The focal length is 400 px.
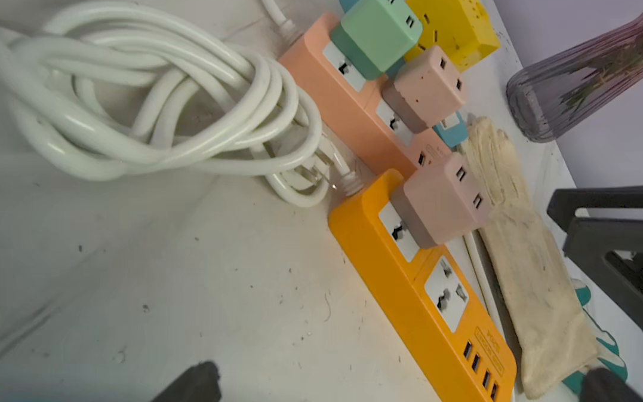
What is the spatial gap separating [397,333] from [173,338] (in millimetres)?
130

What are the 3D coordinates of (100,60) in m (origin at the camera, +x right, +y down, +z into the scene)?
(-0.084, -0.053, 0.177)

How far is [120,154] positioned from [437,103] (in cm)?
18.4

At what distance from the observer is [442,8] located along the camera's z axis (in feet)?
0.898

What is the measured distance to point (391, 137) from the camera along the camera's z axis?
0.883ft

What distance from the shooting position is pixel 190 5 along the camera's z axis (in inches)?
9.59

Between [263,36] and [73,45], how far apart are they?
12.7cm

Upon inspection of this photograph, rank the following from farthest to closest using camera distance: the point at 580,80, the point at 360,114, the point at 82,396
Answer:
the point at 580,80, the point at 360,114, the point at 82,396

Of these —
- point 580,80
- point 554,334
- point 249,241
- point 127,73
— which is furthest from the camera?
point 580,80

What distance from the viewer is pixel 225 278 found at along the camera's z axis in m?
0.206

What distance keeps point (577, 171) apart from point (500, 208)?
361 millimetres

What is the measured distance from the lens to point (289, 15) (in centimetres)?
29.4

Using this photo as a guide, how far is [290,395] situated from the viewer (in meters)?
0.206

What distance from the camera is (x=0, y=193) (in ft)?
0.557

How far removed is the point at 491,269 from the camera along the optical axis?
34.2 centimetres

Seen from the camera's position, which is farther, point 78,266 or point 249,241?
point 249,241

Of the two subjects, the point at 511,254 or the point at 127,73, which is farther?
the point at 511,254

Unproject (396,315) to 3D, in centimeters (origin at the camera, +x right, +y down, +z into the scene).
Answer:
(4.8, 6.5, 25.0)

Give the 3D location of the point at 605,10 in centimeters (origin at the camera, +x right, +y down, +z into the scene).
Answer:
(44.8, -28.3, 53.9)

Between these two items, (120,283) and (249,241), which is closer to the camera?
(120,283)

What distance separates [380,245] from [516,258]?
189mm

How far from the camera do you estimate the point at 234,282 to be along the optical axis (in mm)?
208

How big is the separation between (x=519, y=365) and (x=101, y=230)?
0.308 metres
